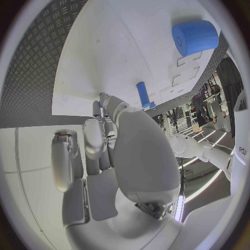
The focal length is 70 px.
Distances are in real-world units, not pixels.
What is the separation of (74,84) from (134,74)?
0.101 m

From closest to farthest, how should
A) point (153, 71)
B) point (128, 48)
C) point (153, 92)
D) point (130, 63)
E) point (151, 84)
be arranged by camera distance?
point (128, 48) < point (130, 63) < point (153, 71) < point (151, 84) < point (153, 92)

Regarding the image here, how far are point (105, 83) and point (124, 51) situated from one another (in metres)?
0.057

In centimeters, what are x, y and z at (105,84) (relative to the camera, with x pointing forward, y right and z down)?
(11.5, -3.4, -5.8)

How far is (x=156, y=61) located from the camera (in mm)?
94

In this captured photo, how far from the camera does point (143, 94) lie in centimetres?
12.0

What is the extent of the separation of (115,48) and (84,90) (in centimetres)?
8.3

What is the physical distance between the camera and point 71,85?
0.089 meters

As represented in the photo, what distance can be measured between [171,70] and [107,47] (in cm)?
12.6

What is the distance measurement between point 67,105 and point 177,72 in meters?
0.247

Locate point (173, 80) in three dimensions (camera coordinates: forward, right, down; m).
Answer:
(0.118, 0.103, -0.075)

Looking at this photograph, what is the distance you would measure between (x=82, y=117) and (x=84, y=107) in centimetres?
9.1

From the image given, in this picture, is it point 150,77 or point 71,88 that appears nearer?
point 71,88

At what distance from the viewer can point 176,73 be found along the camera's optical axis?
10.3cm

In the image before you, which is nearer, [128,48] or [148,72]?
[128,48]

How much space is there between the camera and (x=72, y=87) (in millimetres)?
95

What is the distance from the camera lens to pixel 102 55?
0.067 meters

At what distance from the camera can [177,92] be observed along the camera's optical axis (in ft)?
0.718

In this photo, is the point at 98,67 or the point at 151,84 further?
the point at 151,84

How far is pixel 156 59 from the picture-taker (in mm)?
91

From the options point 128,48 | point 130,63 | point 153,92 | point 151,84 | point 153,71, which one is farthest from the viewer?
point 153,92

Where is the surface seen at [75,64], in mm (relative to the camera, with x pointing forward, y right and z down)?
(63, -61, -61)

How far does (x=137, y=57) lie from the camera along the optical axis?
8.3cm
